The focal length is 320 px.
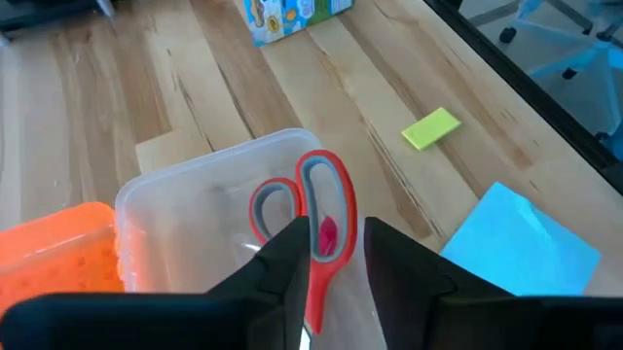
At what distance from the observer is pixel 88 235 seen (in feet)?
0.713

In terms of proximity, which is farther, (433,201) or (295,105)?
(295,105)

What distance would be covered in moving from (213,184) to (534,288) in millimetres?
220

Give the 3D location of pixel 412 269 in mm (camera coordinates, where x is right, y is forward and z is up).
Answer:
(21, 68, -20)

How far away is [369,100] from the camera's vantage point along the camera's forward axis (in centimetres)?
27.4

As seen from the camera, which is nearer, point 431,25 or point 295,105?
point 295,105

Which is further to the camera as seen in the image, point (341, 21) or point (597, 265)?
point (341, 21)

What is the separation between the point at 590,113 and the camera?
1.317m

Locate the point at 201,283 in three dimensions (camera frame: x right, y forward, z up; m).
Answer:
(-0.072, 0.200, -0.067)

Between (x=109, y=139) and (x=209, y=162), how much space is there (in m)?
0.119

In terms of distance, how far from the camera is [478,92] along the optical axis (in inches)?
10.82

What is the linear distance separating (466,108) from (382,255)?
22.9cm

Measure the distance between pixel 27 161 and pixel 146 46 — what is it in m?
0.150

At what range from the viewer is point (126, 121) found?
27.3cm

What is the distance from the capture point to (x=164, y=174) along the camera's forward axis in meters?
0.207

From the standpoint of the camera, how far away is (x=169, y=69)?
0.986 ft

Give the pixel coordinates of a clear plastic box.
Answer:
[185,210]

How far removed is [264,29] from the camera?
0.975 feet
